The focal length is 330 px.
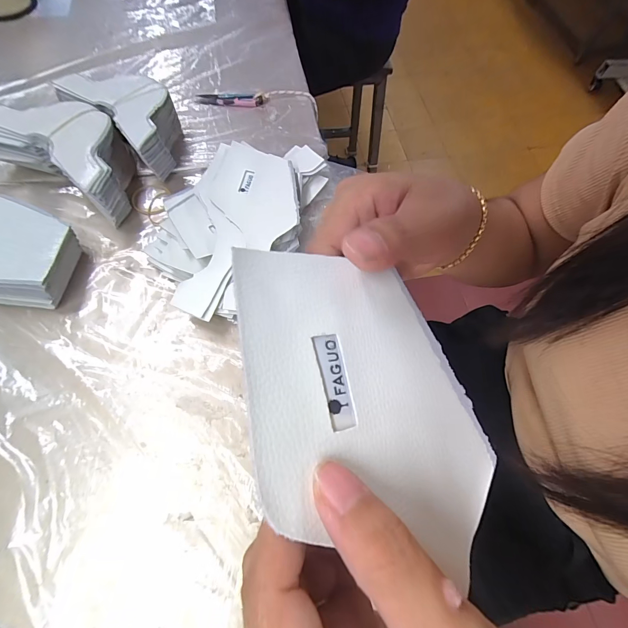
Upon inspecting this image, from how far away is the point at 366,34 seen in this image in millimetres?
789

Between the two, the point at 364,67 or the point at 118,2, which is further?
the point at 364,67

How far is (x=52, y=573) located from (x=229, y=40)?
0.748m

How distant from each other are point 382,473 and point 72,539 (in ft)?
1.010

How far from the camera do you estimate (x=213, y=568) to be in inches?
10.88

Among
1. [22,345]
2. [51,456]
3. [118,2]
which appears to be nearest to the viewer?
[51,456]

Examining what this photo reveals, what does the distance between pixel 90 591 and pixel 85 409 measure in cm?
14.7

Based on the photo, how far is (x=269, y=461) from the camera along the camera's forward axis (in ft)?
0.327

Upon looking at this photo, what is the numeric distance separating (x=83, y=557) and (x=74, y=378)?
0.155 meters

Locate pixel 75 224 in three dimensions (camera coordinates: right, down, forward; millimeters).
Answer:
(-288, -108, 401)

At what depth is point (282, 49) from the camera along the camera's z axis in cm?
56.6

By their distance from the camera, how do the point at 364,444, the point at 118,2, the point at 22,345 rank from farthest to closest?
the point at 118,2 > the point at 22,345 > the point at 364,444

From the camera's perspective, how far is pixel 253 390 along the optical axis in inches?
4.20

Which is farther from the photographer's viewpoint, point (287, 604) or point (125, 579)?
point (125, 579)

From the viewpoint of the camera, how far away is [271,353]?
113mm

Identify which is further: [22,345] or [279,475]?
[22,345]

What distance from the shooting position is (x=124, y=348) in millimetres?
346

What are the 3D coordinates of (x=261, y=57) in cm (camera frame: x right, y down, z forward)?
(-8.8, -42.9, 55.8)

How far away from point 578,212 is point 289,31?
1.946ft

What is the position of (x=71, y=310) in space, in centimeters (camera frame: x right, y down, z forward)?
(-26.2, -0.4, 35.9)

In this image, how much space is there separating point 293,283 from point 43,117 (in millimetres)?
456

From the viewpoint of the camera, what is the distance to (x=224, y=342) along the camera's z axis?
35.7 cm

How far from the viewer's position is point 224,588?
27.1 centimetres
